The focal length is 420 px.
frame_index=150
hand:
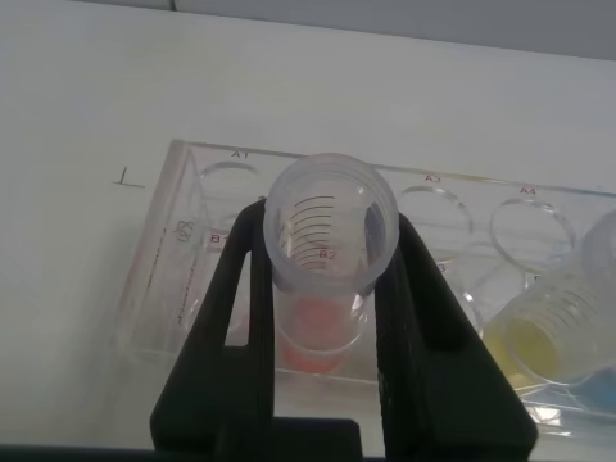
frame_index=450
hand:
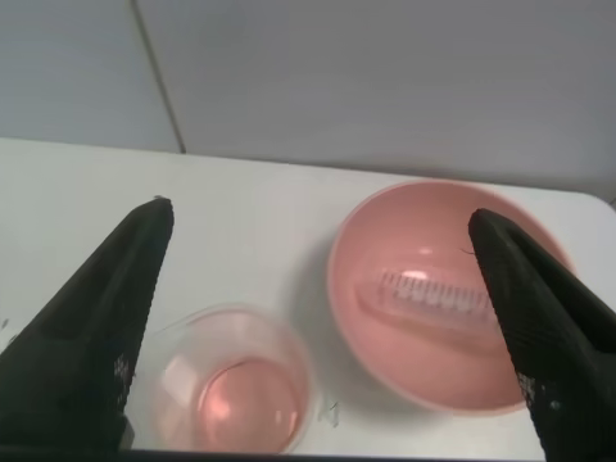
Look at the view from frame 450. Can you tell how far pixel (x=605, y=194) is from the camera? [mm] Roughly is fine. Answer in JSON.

{"estimate_mm": 395}

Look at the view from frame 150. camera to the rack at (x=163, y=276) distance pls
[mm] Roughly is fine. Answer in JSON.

{"estimate_mm": 201}

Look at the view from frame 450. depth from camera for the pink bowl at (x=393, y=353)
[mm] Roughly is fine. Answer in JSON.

{"estimate_mm": 294}

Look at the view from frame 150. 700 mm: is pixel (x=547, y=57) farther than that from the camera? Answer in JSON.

{"estimate": false}

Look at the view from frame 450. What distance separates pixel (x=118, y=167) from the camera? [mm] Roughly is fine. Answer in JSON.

{"estimate_mm": 375}

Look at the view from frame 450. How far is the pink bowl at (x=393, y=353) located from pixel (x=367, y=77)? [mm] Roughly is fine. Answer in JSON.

{"estimate_mm": 194}

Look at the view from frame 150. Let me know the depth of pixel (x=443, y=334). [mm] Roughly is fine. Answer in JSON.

{"estimate_mm": 85}

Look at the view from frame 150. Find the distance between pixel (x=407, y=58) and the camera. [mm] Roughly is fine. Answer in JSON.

{"estimate_mm": 294}

